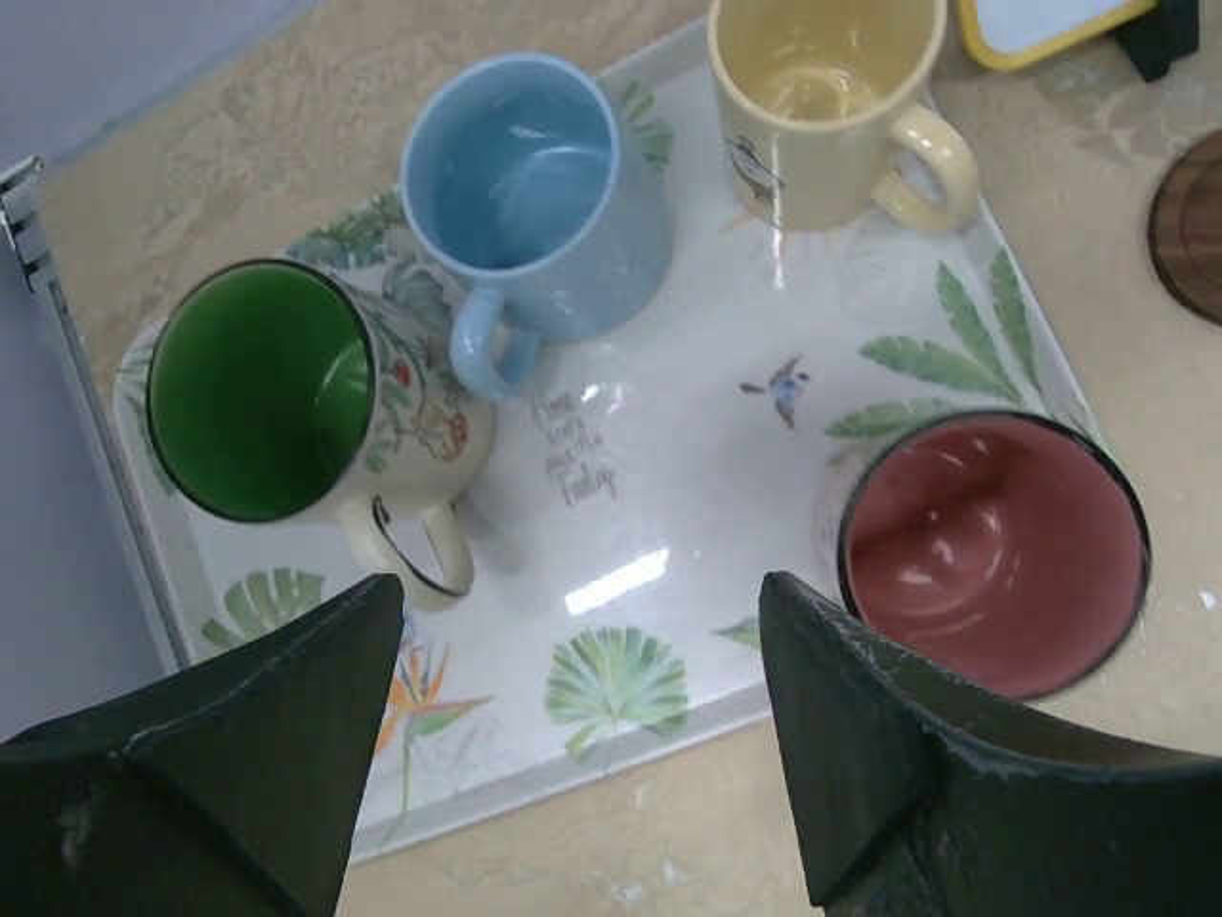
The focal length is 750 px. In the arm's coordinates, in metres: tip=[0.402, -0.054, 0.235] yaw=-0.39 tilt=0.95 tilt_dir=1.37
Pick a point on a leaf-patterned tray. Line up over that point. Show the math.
Leaf-patterned tray: pixel (659, 469)
Where the gripper would land: (706, 558)
Offset right in the picture ≈ -0.022 m
Offset up in the picture ≈ 0.043 m
Picture right, in the arm's axes = (cos(yaw), sin(yaw)) = (cos(-0.39), sin(-0.39)) = (0.925, -0.380)
Picture up, in the arm's axes = (-sin(yaw), cos(yaw)) = (0.380, 0.925)
Move = offset right × picture right + offset up × picture up = -0.022 × (0.925, -0.380) + 0.043 × (0.380, 0.925) = (-0.004, 0.048) m
Target = tip + move = (0.402, -0.054) + (-0.004, 0.048) = (0.398, -0.006) m
Distance to move = √((-0.004)² + 0.048²) = 0.048 m
Lined up before the move (within 0.02 m)? 0.048 ≥ 0.02, so no
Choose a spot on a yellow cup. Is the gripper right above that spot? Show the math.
Yellow cup: pixel (821, 77)
Where the gripper would land: (706, 558)
Offset right in the picture ≈ 0.057 m
Offset up in the picture ≈ 0.215 m
Picture right, in the arm's axes = (cos(yaw), sin(yaw)) = (cos(-0.39), sin(-0.39)) = (0.925, -0.380)
Picture up, in the arm's axes = (-sin(yaw), cos(yaw)) = (0.380, 0.925)
Move = offset right × picture right + offset up × picture up = 0.057 × (0.925, -0.380) + 0.215 × (0.380, 0.925) = (0.134, 0.177) m
Target = tip + move = (0.402, -0.054) + (0.134, 0.177) = (0.536, 0.123) m
Distance to move = √(0.134² + 0.177²) = 0.222 m
Lined up (within 0.02 m)? 0.222 ≥ 0.02, so no
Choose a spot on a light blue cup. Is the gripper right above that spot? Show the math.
Light blue cup: pixel (531, 191)
Where the gripper would land: (706, 558)
Offset right in the picture ≈ -0.084 m
Offset up in the picture ≈ 0.181 m
Picture right, in the arm's axes = (cos(yaw), sin(yaw)) = (cos(-0.39), sin(-0.39)) = (0.925, -0.380)
Picture up, in the arm's axes = (-sin(yaw), cos(yaw)) = (0.380, 0.925)
Move = offset right × picture right + offset up × picture up = -0.084 × (0.925, -0.380) + 0.181 × (0.380, 0.925) = (-0.009, 0.199) m
Target = tip + move = (0.402, -0.054) + (-0.009, 0.199) = (0.393, 0.145) m
Distance to move = √((-0.009)² + 0.199²) = 0.199 m
Lined up (within 0.02 m)? 0.199 ≥ 0.02, so no
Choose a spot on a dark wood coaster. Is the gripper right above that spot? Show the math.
Dark wood coaster: pixel (1186, 211)
Where the gripper would land: (706, 558)
Offset right in the picture ≈ 0.205 m
Offset up in the picture ≈ 0.148 m
Picture right, in the arm's axes = (cos(yaw), sin(yaw)) = (cos(-0.39), sin(-0.39)) = (0.925, -0.380)
Picture up, in the arm's axes = (-sin(yaw), cos(yaw)) = (0.380, 0.925)
Move = offset right × picture right + offset up × picture up = 0.205 × (0.925, -0.380) + 0.148 × (0.380, 0.925) = (0.246, 0.059) m
Target = tip + move = (0.402, -0.054) + (0.246, 0.059) = (0.648, 0.005) m
Distance to move = √(0.246² + 0.059²) = 0.253 m
Lined up (within 0.02 m)? 0.253 ≥ 0.02, so no
